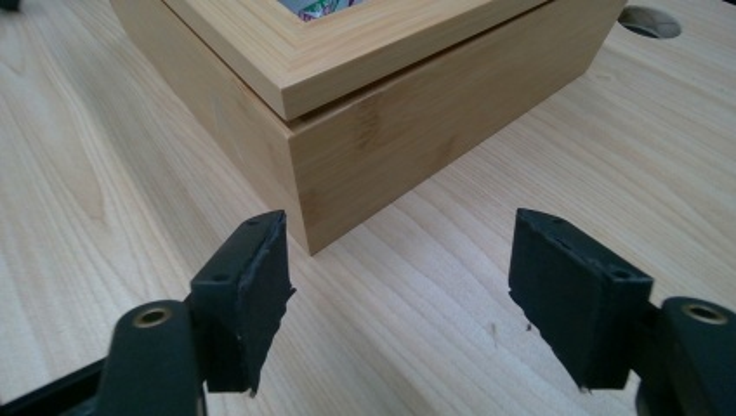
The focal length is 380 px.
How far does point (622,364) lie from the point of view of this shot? 6.9 cm.
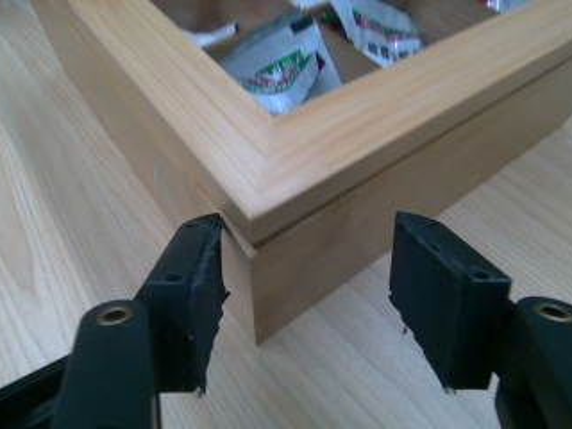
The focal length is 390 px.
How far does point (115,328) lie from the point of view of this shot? 6.1 cm.
